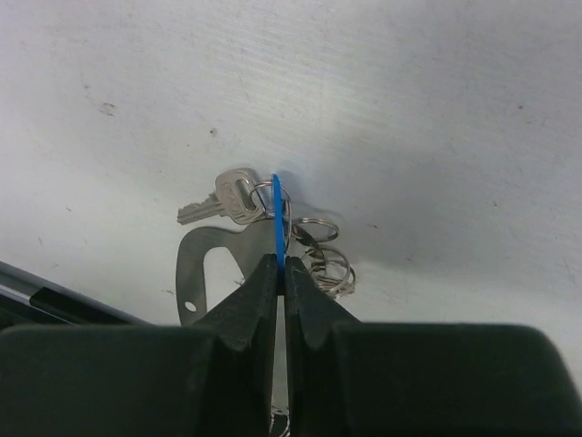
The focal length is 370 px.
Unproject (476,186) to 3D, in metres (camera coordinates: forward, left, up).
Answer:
(0.135, -0.068, 0.012)

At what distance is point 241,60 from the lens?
137mm

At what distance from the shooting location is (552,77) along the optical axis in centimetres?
11.2

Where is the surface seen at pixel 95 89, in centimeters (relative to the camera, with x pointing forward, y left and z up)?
(16.2, 8.7, 5.7)

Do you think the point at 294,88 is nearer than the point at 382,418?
No

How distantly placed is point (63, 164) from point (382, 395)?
20.8 cm

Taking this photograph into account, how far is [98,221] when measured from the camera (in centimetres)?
20.5

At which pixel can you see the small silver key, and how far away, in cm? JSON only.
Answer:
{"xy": [223, 205], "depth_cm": 17.3}

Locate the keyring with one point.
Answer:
[190,272]

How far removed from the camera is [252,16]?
12.8cm

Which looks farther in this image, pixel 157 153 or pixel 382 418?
pixel 157 153

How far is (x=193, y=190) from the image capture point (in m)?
0.17

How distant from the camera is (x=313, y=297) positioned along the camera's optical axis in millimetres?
96

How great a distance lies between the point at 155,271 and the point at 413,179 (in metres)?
0.15

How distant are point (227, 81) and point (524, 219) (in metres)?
0.12

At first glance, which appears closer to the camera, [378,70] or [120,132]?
[378,70]

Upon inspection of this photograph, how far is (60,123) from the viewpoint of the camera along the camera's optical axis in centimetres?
17.7

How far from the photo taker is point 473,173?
0.437 feet

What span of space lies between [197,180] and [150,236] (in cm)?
5.0
